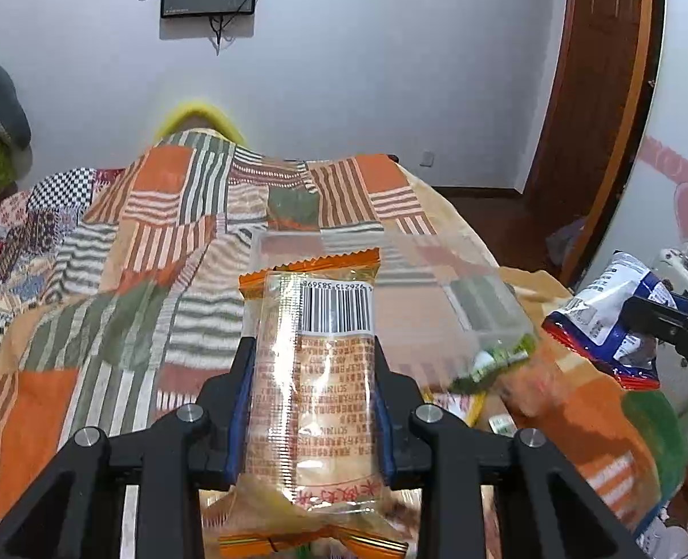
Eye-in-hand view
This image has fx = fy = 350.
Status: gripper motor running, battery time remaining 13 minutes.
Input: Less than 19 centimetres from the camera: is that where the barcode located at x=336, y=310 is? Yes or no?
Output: yes
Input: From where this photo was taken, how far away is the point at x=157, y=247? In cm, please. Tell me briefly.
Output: Depth: 56.3 centimetres.
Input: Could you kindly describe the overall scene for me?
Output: This is an indoor room with a bed or similar surface covered in a colourful patchwork-patterned cloth. A black gripper holds up a packet in the foreground, and a clear plastic container and other small packets lie behind it. A pale wall and a brown wooden door can be seen in the background.
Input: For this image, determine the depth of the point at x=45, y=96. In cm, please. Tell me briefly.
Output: About 97.7 centimetres from the camera.
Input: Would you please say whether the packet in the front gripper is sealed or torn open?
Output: It looks sealed.
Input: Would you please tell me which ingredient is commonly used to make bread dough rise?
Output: Yeast
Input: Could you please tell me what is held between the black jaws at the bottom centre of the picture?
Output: It is a sealed, clear plastic packet with orange ends and printed text.
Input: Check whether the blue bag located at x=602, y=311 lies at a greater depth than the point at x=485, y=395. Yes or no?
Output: no
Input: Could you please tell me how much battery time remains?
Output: 13 minutes
